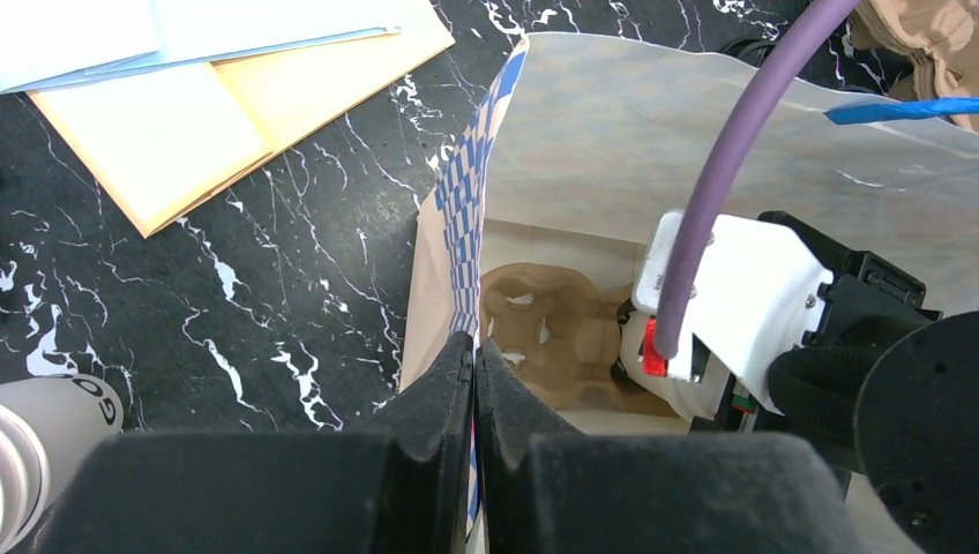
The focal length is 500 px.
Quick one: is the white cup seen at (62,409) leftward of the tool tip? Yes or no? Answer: Yes
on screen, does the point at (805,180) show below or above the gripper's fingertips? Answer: Above
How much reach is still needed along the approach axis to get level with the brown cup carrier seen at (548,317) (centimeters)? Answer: 14.8 centimeters
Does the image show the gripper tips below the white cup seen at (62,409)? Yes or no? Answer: No
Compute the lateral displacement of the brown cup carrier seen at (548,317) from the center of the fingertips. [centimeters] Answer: Right 5.6 centimeters
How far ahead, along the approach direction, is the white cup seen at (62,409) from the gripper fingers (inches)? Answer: 1.6 inches
